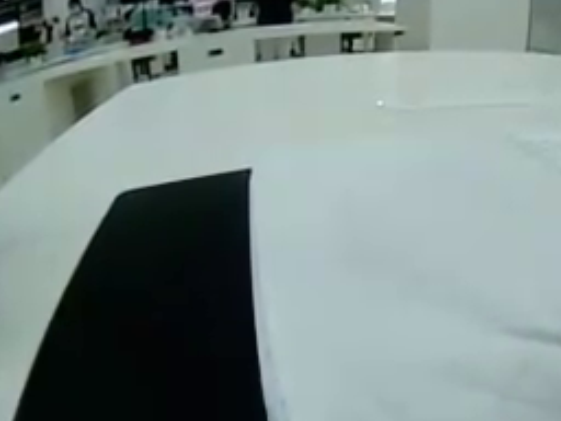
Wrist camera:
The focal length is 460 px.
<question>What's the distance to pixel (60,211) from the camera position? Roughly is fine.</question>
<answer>35 centimeters.</answer>
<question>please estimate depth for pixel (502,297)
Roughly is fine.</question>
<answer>17 centimeters.</answer>
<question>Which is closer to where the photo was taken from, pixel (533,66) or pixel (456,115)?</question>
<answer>Pixel (456,115).</answer>
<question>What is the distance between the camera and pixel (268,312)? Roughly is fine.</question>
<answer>19 centimeters.</answer>
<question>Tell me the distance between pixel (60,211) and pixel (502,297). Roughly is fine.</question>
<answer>33 centimeters.</answer>
